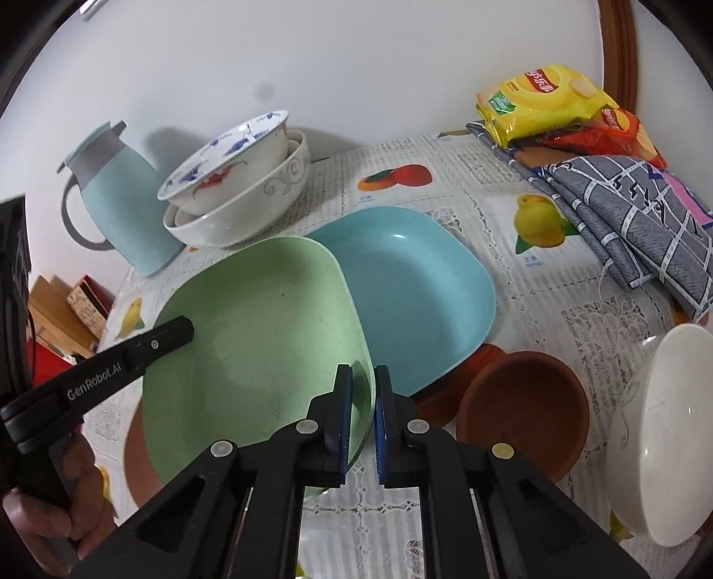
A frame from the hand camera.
If I'm looking through this camera, how far away is the blue plate seen at (x=415, y=290) (inches)?
I'd say 7.3 in.
5 in — is the spot at (x=279, y=118) closer than that to the camera? Yes or no?
No
What's the camera's distance to the spot at (x=279, y=449) (inches)?
2.7 in, roughly.
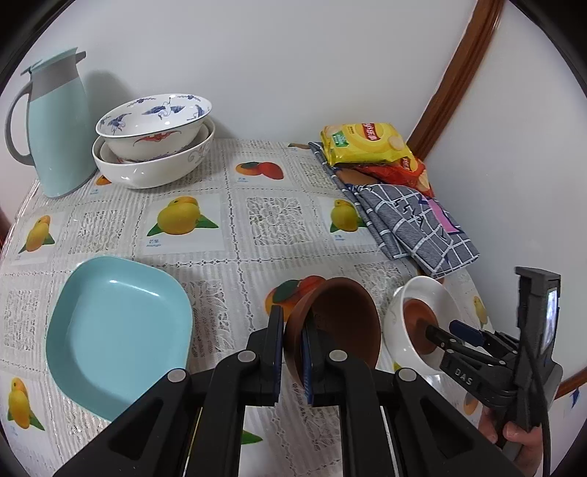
If I'm looking through this camera, how far away is the light blue square plate seen at (x=117, y=330) (inches)?
I'd say 6.1 in.
3.1 in — is the brown bowl seen at (x=338, y=319) closer than that to the camera? Yes or no?
No
What's the camera's distance to the white bowl seen at (x=429, y=294) (inches)?
9.9 in, roughly.
